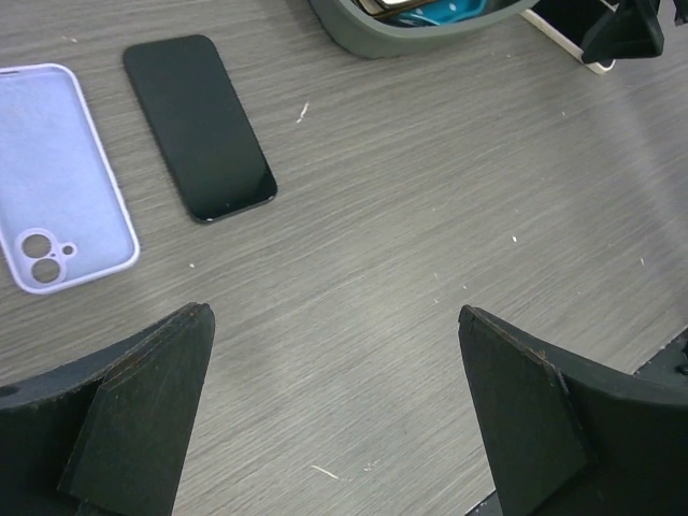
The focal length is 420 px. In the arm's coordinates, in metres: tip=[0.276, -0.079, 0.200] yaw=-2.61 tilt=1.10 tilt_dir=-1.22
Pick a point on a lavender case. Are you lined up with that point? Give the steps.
Lavender case: pixel (68, 235)
Where the gripper would land, going straight down: (257, 329)
Gap right in the image ≈ -0.130 m
Gap up in the image ≈ 0.060 m
Image right, in the arm's axes = (cos(yaw), sin(yaw)) = (cos(-2.61), sin(-2.61)) = (-0.862, -0.507)
Image up, in the arm's axes = (-sin(yaw), cos(yaw)) = (0.507, -0.862)
Move = gap right × image right + gap up × image up = -0.130 × (-0.862, -0.507) + 0.060 × (0.507, -0.862) = (0.142, 0.014) m
Goal = tip + move = (0.276, -0.079) + (0.142, 0.014) = (0.418, -0.065) m
Distance to move = √(0.142² + 0.014²) = 0.143 m
Lined up (within 0.02 m)? 0.143 ≥ 0.02, so no
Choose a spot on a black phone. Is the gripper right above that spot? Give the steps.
Black phone: pixel (197, 118)
Where the gripper would land, going straight down: (257, 329)
Gap right in the image ≈ -0.053 m
Gap up in the image ≈ 0.158 m
Image right, in the arm's axes = (cos(yaw), sin(yaw)) = (cos(-2.61), sin(-2.61)) = (-0.862, -0.507)
Image up, in the arm's axes = (-sin(yaw), cos(yaw)) = (0.507, -0.862)
Move = gap right × image right + gap up × image up = -0.053 × (-0.862, -0.507) + 0.158 × (0.507, -0.862) = (0.126, -0.109) m
Goal = tip + move = (0.276, -0.079) + (0.126, -0.109) = (0.402, -0.188) m
Distance to move = √(0.126² + (-0.109)²) = 0.167 m
Lined up (within 0.02 m)? 0.167 ≥ 0.02, so no
